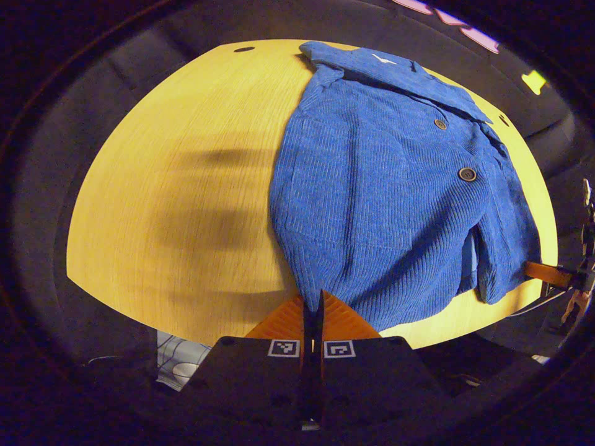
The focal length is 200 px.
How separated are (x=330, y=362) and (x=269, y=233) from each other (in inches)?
4.99

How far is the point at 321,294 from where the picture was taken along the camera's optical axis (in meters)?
0.14

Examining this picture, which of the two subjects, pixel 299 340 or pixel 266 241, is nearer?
pixel 299 340

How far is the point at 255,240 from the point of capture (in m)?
0.17

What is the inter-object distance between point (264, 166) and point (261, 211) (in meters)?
0.05

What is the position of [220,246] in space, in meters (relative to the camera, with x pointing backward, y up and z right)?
(-0.166, -0.024, -0.069)

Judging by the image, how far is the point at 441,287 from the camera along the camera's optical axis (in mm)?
148

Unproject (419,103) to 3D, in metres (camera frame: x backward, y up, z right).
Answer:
(-0.220, 0.225, 0.194)

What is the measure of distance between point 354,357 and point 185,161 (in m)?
0.24

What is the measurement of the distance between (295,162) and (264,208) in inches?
2.25

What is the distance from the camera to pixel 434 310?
0.14 m

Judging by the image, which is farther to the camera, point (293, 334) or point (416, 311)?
point (416, 311)

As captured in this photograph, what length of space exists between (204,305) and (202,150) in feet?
0.59

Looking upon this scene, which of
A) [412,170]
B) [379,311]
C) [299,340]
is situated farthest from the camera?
[412,170]

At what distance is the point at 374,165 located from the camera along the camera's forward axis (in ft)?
0.59

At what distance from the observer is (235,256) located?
0.16 m

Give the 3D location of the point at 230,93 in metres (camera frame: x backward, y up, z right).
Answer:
(-0.222, 0.218, -0.104)

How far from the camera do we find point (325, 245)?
15.9 centimetres

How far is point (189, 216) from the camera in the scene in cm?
17.2

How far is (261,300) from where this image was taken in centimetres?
15.5

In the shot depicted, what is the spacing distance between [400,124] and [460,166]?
99 millimetres

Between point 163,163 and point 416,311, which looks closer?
point 416,311

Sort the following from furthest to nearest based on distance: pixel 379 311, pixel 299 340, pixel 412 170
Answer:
pixel 412 170, pixel 379 311, pixel 299 340
